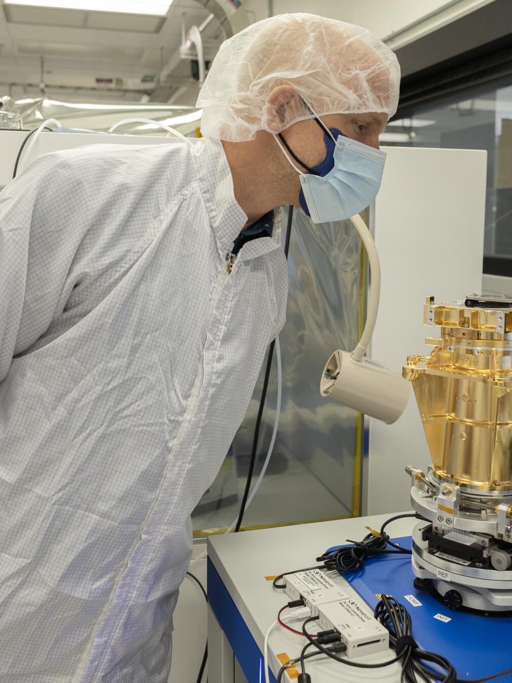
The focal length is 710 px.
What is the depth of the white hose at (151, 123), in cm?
155.6
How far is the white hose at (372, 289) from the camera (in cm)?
125.1
